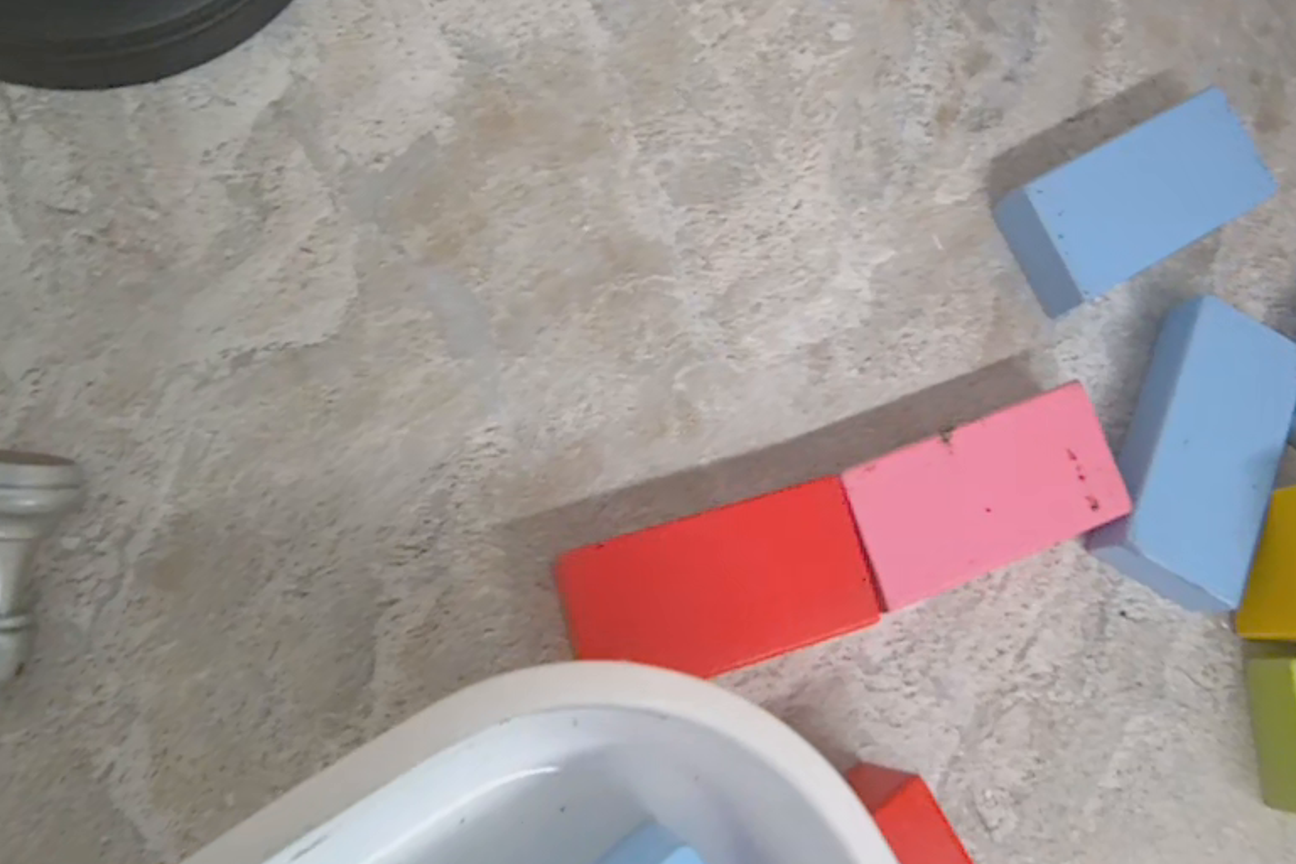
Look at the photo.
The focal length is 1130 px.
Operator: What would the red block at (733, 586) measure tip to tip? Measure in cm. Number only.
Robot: 5.9
